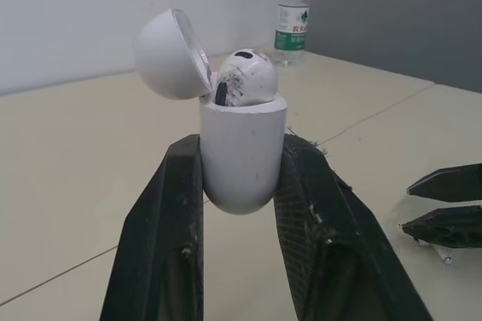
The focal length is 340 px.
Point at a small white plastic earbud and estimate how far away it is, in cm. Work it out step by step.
Location: (247, 76)
Edges: (217, 77), (276, 77)
Size in the image = 276 - 217 = 59 px
Actual size ≈ 1.4 cm
Depth = focal length · actual size / size in the image = 340 · 1.4 / 59 = 8.1 cm
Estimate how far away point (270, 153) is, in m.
0.077
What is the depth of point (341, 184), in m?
0.069
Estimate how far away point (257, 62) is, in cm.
7.6
